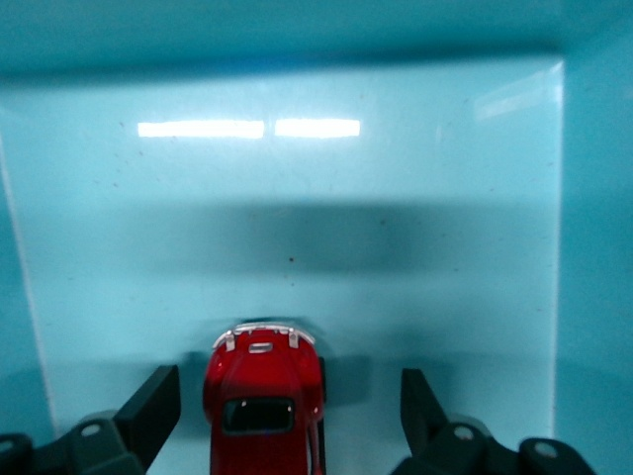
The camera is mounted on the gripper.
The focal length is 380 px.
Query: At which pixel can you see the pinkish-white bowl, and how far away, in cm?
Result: Pinkish-white bowl not visible.
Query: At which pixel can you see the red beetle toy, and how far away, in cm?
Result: 264,401, 13.1 centimetres
